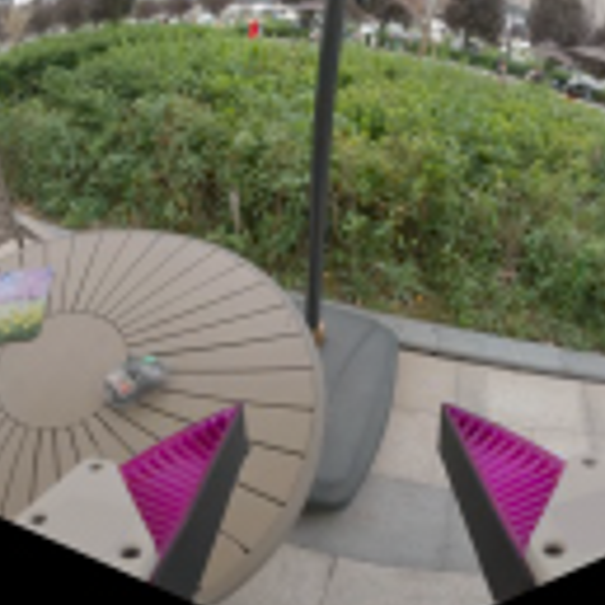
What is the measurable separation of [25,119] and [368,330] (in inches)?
105.29

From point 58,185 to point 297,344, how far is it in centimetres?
247.3

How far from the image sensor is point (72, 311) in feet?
2.18

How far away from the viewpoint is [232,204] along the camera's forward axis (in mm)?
2044

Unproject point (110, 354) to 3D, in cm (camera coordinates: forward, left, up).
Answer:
(60.0, 30.7, -8.8)

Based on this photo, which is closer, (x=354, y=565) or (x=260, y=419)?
(x=260, y=419)

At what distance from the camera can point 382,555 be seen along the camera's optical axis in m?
1.10

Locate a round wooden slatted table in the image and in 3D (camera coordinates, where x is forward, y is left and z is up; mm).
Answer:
(58, 415), at (497, 354, -171)

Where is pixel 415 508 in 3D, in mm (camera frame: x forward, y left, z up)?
(1222, -355, -707)

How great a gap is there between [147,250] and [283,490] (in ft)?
1.92

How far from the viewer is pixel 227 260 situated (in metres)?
0.82

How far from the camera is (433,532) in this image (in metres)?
1.15

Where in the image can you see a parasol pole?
(325, 133)

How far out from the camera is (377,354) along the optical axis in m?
1.60

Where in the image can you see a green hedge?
(480, 180)

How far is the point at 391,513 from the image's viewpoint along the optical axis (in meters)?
1.22

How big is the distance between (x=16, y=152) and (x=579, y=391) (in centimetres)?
380.1

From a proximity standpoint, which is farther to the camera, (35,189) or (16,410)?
(35,189)

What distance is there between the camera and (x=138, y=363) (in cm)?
57.0

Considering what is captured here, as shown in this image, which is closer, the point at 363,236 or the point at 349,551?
the point at 349,551
